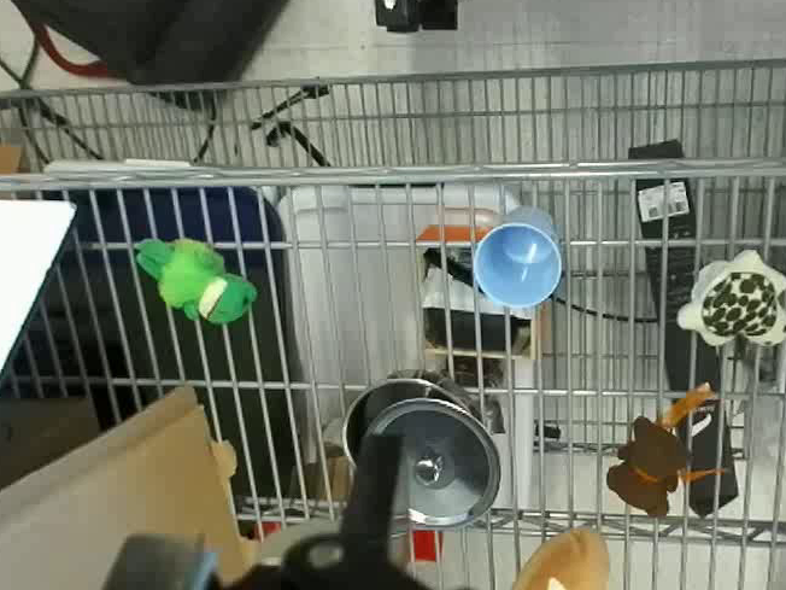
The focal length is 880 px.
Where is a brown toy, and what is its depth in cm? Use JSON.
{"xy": [649, 467], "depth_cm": 57.4}
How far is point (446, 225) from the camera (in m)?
0.974
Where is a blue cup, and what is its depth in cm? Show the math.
Location: (517, 261)
Edges: (491, 229), (553, 291)
Apparent size = √((553 - 491)² + (291 - 229)²) = 88 px
Physical size ≈ 5.0 cm
Distance from the camera = focal length × physical size / apparent size = 880 × 5.0 / 88 = 50.0 cm
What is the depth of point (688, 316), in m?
0.531
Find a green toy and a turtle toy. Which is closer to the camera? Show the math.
Green toy: at (198, 279), depth ≈ 57.6 cm
Turtle toy: at (740, 302), depth ≈ 52.1 cm
Comparison: 52.1 < 57.6
Closer to the camera: turtle toy
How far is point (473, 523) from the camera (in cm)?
64.1
